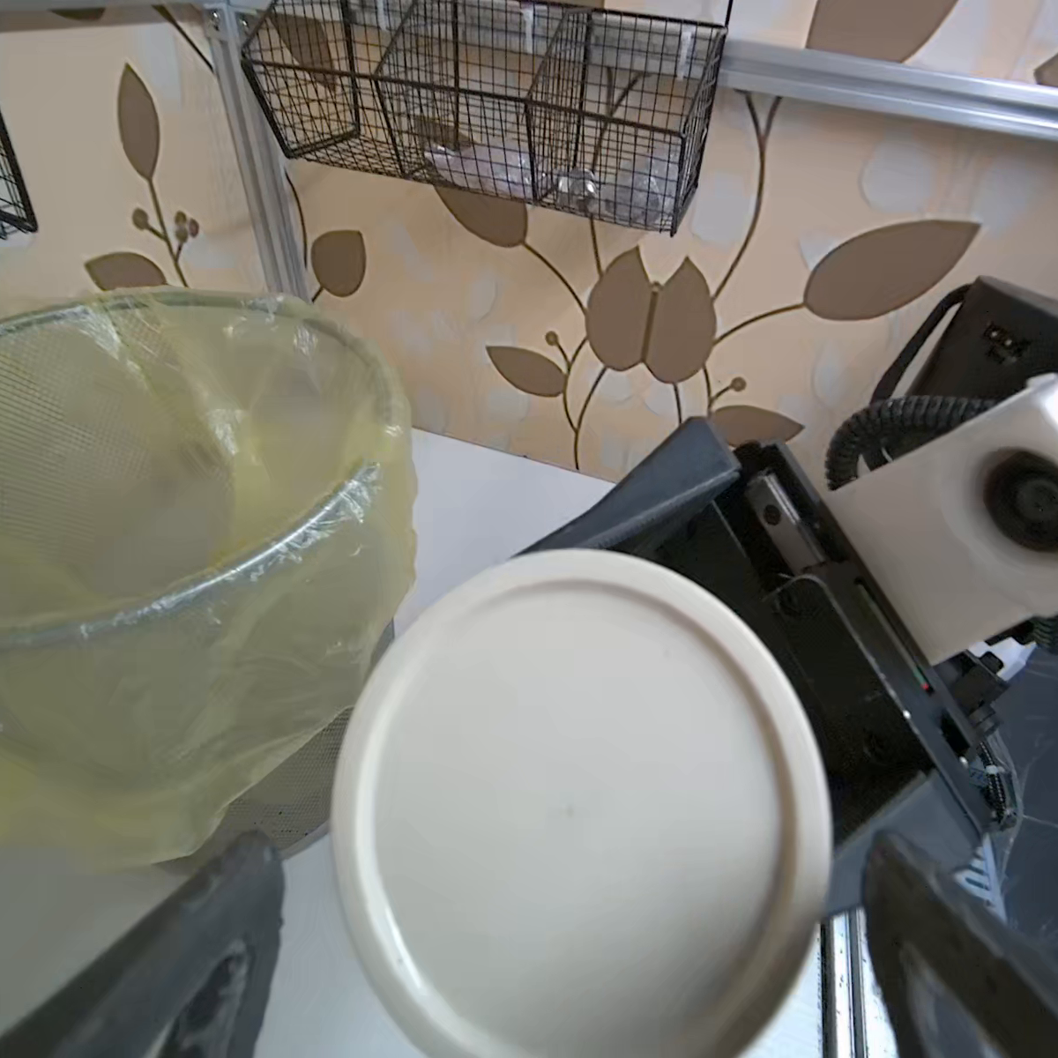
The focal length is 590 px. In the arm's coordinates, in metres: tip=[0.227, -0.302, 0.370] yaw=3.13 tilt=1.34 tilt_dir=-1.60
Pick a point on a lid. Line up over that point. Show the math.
Lid: at (579, 797)
Going straight down, the gripper lands at: (573, 863)
Error right in the picture ≈ 0.000 m
Error up in the picture ≈ 0.007 m
Picture right, in the arm's axes = (cos(yaw), sin(yaw)) = (cos(3.13), sin(3.13)) = (-1.000, 0.012)
Picture up, in the arm's axes = (-sin(yaw), cos(yaw)) = (-0.012, -1.000)
Move = error right × picture right + error up × picture up = 0.000 × (-1.000, 0.012) + 0.007 × (-0.012, -1.000) = (0.000, -0.007) m
Target = tip + move = (0.227, -0.302) + (0.000, -0.007) = (0.227, -0.309) m
Distance to move = √(0.000² + (-0.007)²) = 0.007 m
Lined up already (within 0.02 m)? 0.007 < 0.02, so yes
